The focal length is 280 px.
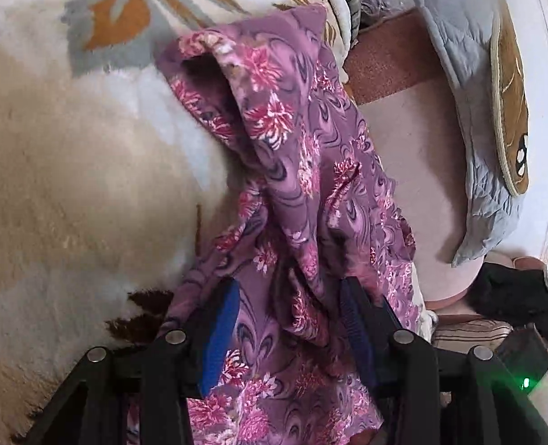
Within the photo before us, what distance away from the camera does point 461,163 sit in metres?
0.389

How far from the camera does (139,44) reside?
0.084m

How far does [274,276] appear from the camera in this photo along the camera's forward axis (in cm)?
13.7

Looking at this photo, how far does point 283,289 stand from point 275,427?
0.275 feet

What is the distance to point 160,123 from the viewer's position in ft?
0.312

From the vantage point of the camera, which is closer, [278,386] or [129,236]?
[129,236]

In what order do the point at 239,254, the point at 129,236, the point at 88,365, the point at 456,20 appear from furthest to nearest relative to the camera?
the point at 456,20, the point at 239,254, the point at 129,236, the point at 88,365

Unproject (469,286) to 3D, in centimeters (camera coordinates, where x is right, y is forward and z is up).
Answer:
(56.4, 64.6, -19.4)

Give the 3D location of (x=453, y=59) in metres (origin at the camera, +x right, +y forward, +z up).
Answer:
(0.221, 0.246, 0.203)

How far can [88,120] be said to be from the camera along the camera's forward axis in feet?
0.240

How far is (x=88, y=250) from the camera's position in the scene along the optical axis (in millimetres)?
74

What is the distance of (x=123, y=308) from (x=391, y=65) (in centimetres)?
42.8

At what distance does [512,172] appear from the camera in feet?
0.965

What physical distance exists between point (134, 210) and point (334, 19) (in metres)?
0.315

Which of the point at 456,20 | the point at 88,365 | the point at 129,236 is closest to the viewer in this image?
the point at 88,365

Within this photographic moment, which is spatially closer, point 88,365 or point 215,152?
point 88,365

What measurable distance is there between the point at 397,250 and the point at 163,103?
1.090 feet

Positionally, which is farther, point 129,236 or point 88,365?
point 129,236

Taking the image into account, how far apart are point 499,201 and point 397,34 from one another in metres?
0.324

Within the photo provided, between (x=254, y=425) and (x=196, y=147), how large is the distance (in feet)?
0.455

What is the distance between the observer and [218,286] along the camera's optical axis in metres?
0.103

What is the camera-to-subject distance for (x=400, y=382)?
61 millimetres

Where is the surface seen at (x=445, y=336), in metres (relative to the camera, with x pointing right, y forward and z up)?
(0.551, 0.725, -0.380)
